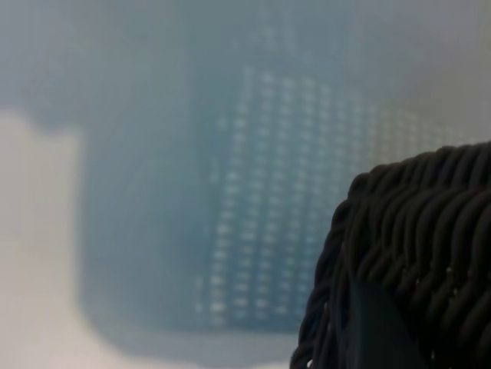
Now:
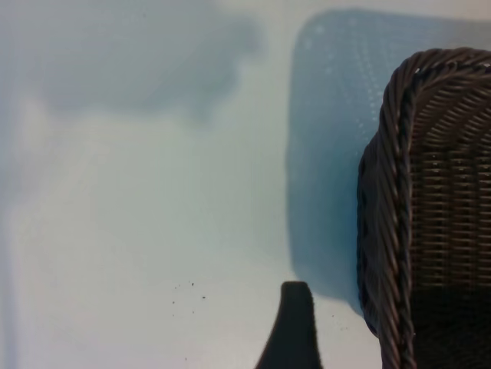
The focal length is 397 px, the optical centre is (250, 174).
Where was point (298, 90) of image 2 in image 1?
[278, 102]
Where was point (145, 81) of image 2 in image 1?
[57, 25]
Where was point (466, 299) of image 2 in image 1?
out of view
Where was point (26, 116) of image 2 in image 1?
out of view
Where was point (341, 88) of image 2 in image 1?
[328, 114]
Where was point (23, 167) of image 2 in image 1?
out of view
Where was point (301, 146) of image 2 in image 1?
[265, 178]
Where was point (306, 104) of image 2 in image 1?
[283, 124]
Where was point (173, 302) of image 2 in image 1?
out of view
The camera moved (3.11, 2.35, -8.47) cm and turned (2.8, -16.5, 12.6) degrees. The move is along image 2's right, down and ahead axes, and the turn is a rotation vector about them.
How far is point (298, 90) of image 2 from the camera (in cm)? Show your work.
Same point in image 1: (278, 102)
Lens distortion: small
With the camera's turn undone = (278, 102) rotated by (-2.8, 16.5, -12.6) degrees = (381, 101)
Disparity in x = 381 - 298 = 83 px
Pixels from centre = 381 - 250 = 131 px
Depth = (focal length * move right - pixels from centre * move ahead) / disparity = (397 * 3.11 - 131 * (-8.47)) / 83 = (1234.67 - (-1109.57)) / 83 = 2344.24 / 83 = 28.2 cm
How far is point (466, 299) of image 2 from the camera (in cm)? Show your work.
Same point in image 1: out of view, so can't triangulate
Depth by eye ~ 27.9 cm
